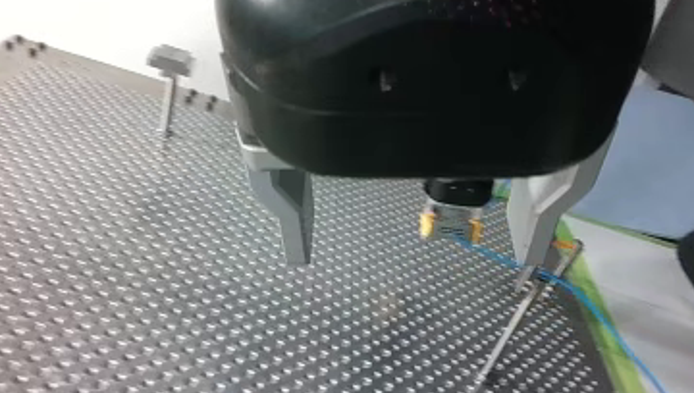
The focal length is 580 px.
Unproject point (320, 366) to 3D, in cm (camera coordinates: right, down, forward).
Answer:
(-2.2, 14.7, 49.9)

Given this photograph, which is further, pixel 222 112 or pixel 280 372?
pixel 222 112

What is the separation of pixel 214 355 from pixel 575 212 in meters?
0.73

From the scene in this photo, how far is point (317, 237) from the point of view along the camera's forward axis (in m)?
0.67

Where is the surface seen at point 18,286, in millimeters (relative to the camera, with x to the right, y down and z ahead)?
(-261, 72, 476)

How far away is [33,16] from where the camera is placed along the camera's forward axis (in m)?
0.98

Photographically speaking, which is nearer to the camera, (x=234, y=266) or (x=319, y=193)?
(x=234, y=266)

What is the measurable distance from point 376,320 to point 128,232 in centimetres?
25.6

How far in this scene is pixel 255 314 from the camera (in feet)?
1.74

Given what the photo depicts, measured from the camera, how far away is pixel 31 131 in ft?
2.19

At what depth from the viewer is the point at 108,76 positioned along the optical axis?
2.786 feet

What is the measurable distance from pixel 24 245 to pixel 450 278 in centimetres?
43.3

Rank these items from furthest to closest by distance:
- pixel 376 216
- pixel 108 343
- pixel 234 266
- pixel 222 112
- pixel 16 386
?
pixel 222 112, pixel 376 216, pixel 234 266, pixel 108 343, pixel 16 386

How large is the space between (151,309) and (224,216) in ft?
0.55

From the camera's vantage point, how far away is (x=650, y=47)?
143.5cm

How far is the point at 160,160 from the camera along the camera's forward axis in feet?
2.31

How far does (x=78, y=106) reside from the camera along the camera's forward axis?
0.75m

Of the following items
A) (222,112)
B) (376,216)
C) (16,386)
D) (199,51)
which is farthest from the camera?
(199,51)

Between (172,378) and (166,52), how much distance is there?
378mm

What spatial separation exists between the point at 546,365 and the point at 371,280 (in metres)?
0.20

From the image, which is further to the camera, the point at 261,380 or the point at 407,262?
the point at 407,262

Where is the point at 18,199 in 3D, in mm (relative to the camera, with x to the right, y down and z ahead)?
(-308, 3, 566)

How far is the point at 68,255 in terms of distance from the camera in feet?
1.73
